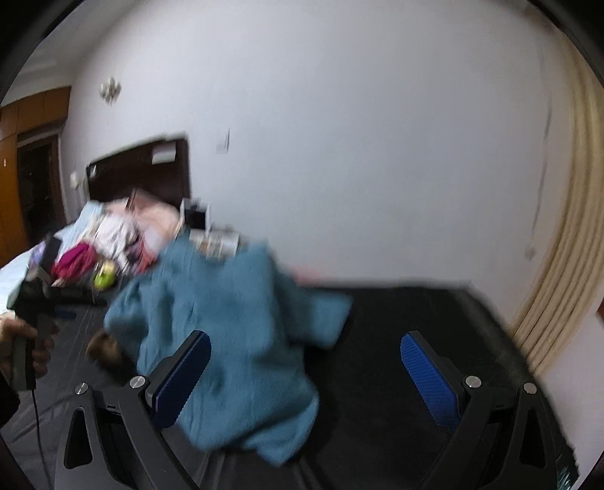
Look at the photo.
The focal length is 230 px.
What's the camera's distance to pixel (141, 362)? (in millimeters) Around 227 mm.
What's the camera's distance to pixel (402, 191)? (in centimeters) Roughly 85.9 cm.
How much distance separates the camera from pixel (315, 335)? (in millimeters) 379 mm, roughly.
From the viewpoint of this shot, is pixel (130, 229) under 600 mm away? No
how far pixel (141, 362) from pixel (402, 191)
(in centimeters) It comes to 97.1 cm.
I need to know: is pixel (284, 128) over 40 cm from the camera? Yes
